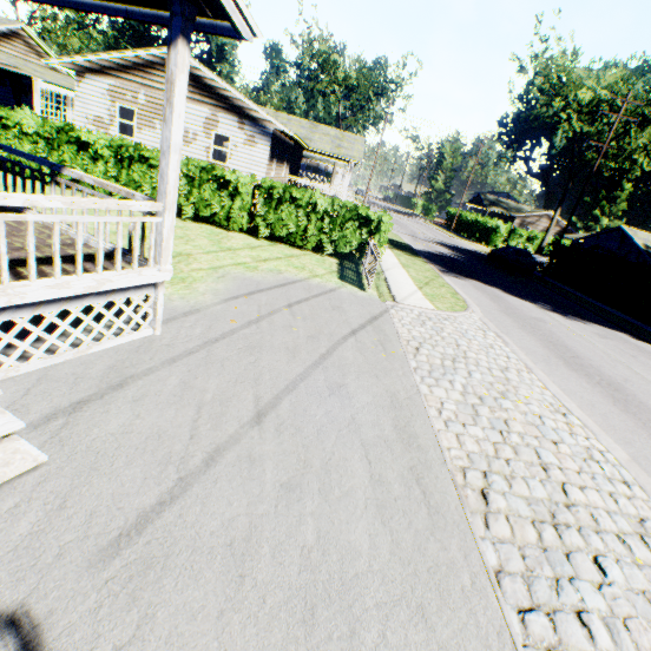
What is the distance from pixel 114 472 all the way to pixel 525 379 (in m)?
7.97

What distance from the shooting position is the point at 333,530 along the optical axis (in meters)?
3.62

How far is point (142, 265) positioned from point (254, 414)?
3.07 meters

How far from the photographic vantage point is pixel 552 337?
40.5 ft

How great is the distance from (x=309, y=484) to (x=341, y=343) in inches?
155

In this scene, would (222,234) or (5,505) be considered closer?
(5,505)

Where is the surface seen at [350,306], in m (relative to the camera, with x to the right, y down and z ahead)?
(0.72, -0.52, 10.24)

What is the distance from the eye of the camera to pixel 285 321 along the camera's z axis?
26.7ft

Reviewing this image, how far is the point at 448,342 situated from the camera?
9250 mm

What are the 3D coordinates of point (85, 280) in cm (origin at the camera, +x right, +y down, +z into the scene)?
(-302, -57, 496)

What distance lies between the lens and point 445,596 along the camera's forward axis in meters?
3.24

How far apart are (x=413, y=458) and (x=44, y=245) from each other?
20.5ft

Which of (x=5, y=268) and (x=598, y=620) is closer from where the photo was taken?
(x=598, y=620)

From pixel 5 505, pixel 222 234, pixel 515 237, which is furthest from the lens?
pixel 515 237

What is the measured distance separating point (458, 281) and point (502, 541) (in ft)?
50.6

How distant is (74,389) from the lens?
183 inches

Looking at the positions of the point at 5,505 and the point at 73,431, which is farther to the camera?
the point at 73,431

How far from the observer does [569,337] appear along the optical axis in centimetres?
1292

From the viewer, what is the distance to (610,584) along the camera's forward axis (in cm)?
364

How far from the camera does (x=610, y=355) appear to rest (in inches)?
476

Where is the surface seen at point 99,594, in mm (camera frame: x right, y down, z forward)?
(-1586, 1906, 2723)

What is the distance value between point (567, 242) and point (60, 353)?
2640 inches

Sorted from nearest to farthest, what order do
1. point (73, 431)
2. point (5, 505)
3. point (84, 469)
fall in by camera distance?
1. point (5, 505)
2. point (84, 469)
3. point (73, 431)
